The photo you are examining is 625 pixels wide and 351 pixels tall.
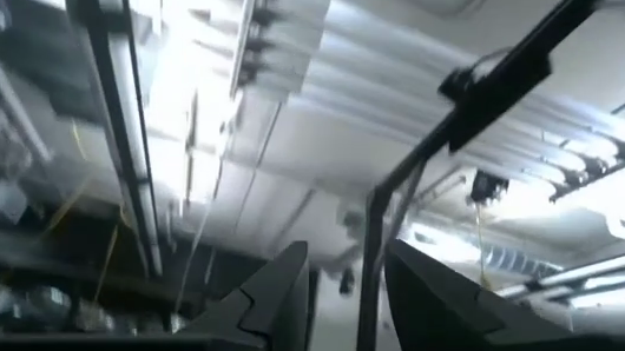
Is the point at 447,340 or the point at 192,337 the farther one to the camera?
the point at 447,340

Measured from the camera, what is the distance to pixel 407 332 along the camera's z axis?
0.086 metres

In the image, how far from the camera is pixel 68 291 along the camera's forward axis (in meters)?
3.548

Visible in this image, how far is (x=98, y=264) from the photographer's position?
11.869 ft

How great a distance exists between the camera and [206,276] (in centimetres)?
386.6

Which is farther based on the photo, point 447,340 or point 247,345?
point 447,340

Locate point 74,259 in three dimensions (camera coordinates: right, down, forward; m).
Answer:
(-2.234, 0.794, 3.565)

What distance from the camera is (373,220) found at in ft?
3.385

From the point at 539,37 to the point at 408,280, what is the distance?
2.027 feet

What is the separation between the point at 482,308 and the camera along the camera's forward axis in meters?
0.065

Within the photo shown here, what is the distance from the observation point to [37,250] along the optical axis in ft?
11.412

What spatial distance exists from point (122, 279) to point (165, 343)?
13.743 feet

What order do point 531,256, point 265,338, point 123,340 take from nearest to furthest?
point 123,340 < point 265,338 < point 531,256

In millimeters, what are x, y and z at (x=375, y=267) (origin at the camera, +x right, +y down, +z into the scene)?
(157, 230, 943)

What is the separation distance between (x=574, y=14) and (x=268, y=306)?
25.04 inches

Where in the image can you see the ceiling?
(289, 111)

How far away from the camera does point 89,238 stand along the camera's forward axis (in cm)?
360.2

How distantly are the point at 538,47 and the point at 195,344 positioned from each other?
0.684 m
